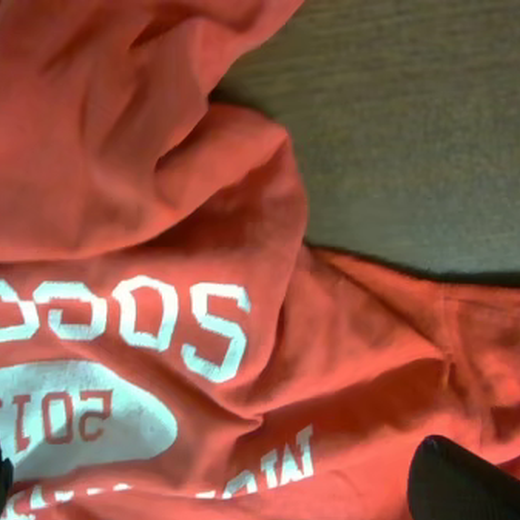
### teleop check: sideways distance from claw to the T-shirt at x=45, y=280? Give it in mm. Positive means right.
-74

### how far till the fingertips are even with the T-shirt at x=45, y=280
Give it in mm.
133

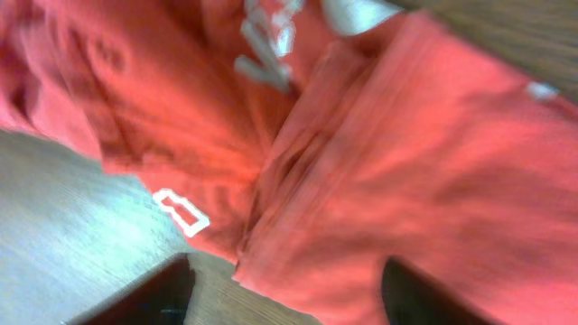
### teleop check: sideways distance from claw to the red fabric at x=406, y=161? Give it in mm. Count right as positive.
54

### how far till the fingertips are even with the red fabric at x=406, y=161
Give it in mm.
49

